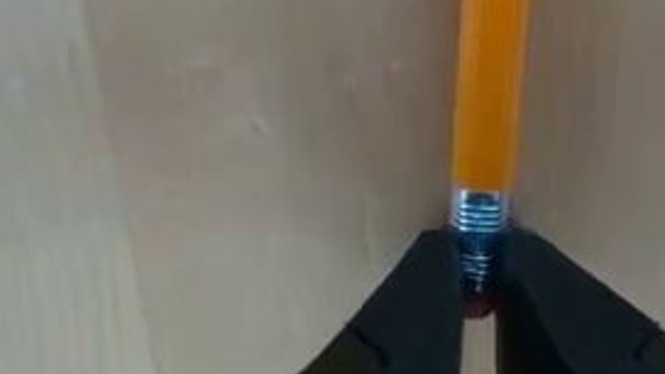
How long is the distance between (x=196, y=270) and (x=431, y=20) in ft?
0.15

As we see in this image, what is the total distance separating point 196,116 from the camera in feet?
0.32

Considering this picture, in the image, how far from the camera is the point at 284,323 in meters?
0.11

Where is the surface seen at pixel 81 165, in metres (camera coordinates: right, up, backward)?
(-0.032, 0.003, -0.102)

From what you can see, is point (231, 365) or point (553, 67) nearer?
point (553, 67)

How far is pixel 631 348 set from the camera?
0.07 metres

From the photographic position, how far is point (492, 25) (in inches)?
3.33

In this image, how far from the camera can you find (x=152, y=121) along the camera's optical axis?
3.86 inches

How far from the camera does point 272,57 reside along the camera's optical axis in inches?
3.67

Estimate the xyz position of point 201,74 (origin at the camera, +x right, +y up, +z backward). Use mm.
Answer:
(-16, 14, -95)

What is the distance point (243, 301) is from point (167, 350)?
0.01 meters

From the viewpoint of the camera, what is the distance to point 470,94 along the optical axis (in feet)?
0.29

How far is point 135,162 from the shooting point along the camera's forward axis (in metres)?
0.10

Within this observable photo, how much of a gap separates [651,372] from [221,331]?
0.203ft

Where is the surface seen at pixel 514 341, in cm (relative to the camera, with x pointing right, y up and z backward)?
(1.9, -1.6, -8.2)

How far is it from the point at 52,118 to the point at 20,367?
35 mm

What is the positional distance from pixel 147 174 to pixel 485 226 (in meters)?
0.04

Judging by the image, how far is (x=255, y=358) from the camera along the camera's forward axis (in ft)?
0.37

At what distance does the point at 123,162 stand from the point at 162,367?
32 millimetres

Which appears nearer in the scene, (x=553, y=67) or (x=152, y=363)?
(x=553, y=67)

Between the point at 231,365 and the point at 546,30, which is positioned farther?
the point at 231,365
